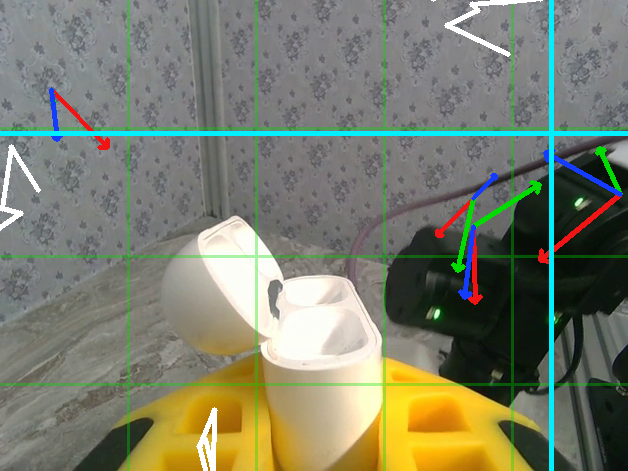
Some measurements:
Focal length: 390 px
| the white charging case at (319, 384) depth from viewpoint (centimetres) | 6 |
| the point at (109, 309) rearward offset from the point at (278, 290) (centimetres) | 48 |
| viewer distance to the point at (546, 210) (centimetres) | 25 |
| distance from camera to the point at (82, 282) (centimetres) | 62 |
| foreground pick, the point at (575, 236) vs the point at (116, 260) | point at (575, 236) |
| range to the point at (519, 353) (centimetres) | 27 |
